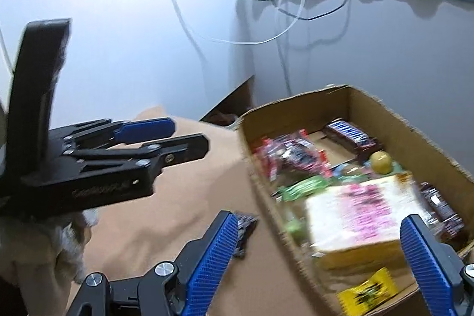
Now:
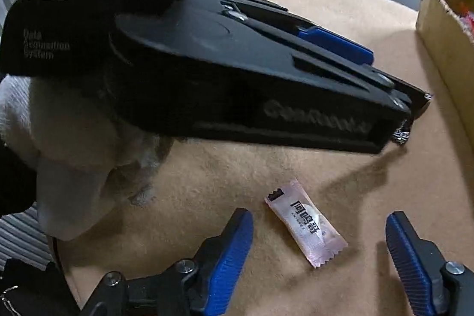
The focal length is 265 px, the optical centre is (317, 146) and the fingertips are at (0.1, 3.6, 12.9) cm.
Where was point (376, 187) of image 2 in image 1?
[228, 289]
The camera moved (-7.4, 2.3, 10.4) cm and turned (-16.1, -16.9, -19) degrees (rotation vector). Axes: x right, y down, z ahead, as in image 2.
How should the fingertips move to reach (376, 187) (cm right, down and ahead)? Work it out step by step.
In image 1: (228, 289)
Lens distortion: too large to triangulate
Estimated depth ~ 15.0 cm
Right of the camera = (x - centre x) * depth / focal length = (376 - 317) * 15.0 / 265 = 3.3 cm
Down from the camera = (y - centre y) * depth / focal length = (187 - 146) * 15.0 / 265 = 2.3 cm
From the fingertips = (right, down, depth) - fingertips = (3.3, 2.3, 15.0) - (0.1, 3.6, 12.9) = (3.2, -1.3, 2.1) cm
Is that point where the fingertips would close? no
